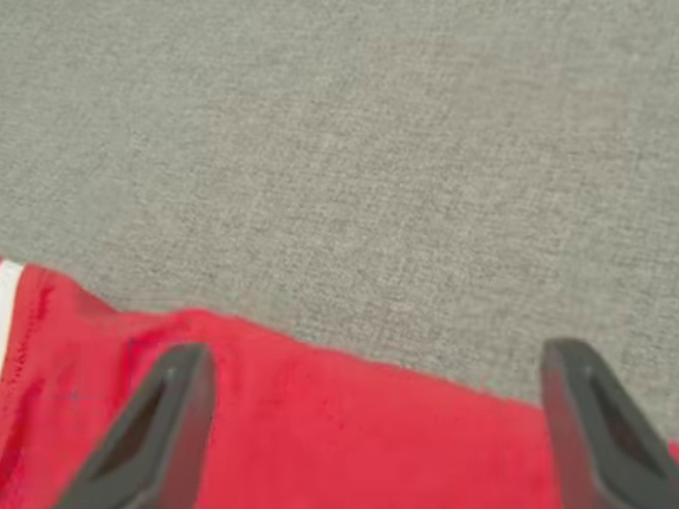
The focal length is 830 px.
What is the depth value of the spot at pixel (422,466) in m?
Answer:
about 0.170m
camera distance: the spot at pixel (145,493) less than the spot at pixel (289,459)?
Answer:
yes
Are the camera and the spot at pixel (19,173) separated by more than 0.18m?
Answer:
yes
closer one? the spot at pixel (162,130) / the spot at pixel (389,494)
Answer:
the spot at pixel (389,494)
